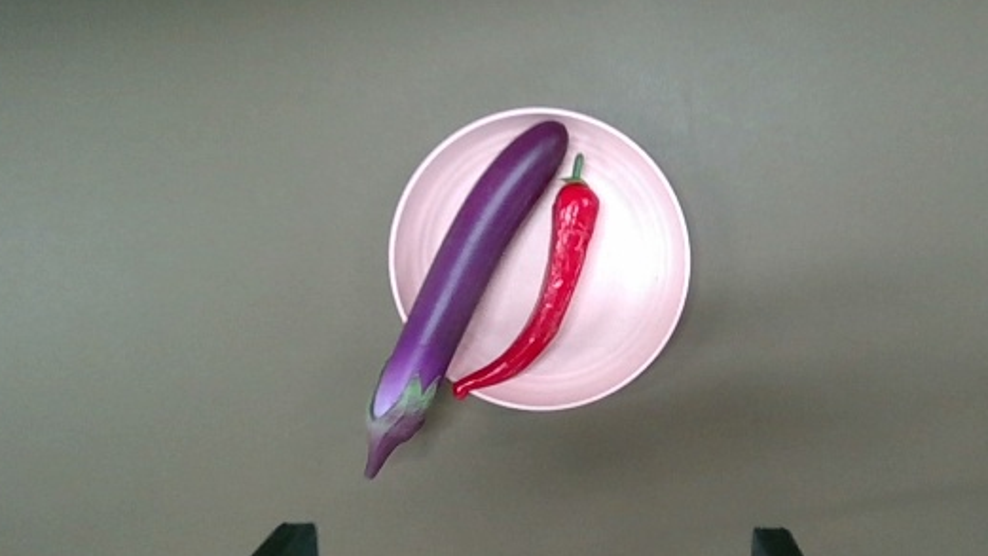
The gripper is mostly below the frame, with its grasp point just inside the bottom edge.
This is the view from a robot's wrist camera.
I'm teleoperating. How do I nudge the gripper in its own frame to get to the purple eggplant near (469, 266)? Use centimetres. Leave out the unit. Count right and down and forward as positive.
-6.1, -3.5, 29.4
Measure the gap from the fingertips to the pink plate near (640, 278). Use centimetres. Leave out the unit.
33.3
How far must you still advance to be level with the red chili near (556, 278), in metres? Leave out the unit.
0.312
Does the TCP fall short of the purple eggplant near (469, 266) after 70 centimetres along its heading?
Nope
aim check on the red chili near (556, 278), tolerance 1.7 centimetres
Nope
